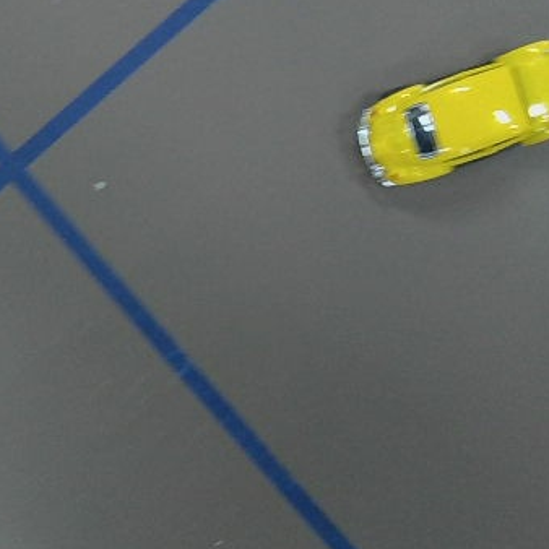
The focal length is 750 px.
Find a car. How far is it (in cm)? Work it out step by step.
Pixel: (426, 129)
Endpoints: (456, 74), (485, 157)
Span in pixels = sqrt((485 - 456)^2 + (157 - 74)^2) = 88 px
True span ≈ 4.2 cm
Distance = focal length * true span / span in pixels = 750 * 4.2 / 88 = 35.8 cm
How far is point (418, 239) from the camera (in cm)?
37.6
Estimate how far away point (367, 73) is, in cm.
37.4
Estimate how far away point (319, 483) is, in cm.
37.5
